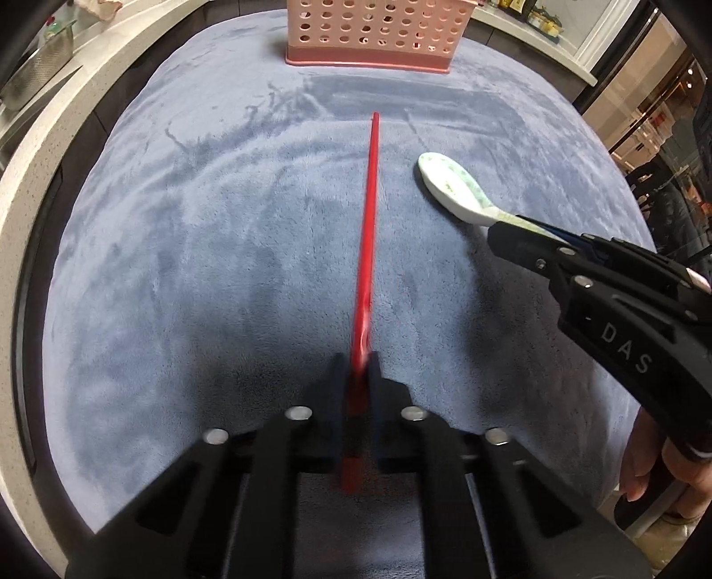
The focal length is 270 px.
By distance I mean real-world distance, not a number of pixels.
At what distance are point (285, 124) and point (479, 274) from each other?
164 millimetres

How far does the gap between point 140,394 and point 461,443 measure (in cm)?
14.5

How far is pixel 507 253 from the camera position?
125 millimetres

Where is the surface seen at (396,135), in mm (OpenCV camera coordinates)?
(29, -110, 174)

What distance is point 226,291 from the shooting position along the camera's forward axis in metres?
0.12

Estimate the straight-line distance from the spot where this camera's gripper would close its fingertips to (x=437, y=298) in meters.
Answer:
0.05

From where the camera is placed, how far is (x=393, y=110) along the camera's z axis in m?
0.18

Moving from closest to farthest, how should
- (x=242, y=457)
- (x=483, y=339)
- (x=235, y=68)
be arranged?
(x=242, y=457), (x=483, y=339), (x=235, y=68)

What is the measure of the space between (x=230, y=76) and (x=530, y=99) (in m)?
0.36

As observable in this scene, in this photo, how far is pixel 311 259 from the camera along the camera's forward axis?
0.14 meters

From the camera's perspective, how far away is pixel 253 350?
11.9 cm

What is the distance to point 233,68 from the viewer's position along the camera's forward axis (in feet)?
0.62

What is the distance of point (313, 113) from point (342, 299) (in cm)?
14.3

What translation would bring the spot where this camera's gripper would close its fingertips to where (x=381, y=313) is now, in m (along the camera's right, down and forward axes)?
(0.012, -0.023, 0.003)

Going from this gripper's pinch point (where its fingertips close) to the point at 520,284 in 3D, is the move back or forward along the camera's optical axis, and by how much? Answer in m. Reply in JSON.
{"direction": "forward", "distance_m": 0.021}

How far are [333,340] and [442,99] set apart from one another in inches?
9.32

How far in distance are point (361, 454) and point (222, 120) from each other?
0.23m

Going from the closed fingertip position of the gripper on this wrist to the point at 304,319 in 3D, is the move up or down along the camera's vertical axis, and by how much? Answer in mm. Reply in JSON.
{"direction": "up", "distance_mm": 21}

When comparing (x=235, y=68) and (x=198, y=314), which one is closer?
(x=198, y=314)

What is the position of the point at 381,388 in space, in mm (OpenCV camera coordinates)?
(9, 36, 96)

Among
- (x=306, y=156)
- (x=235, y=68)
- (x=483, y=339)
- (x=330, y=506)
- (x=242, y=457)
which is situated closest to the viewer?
(x=242, y=457)

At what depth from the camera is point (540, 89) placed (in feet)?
0.91

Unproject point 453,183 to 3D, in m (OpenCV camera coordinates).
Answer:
(0.059, -0.064, 0.151)

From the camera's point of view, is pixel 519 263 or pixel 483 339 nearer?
pixel 519 263

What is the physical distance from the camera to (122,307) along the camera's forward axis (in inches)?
4.26

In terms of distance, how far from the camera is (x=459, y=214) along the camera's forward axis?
0.15 meters

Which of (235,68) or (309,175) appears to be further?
(235,68)
